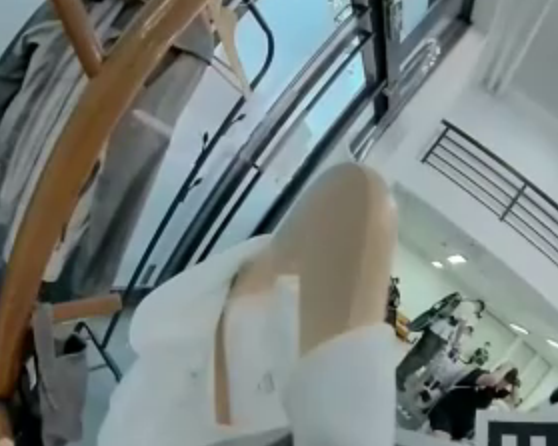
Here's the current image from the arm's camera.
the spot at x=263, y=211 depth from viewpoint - 8.4 ft
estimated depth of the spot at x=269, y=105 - 5.8 ft
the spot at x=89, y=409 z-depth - 3.3 ft
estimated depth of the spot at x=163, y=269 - 6.3 ft
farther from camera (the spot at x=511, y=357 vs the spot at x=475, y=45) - The spot at x=511, y=357
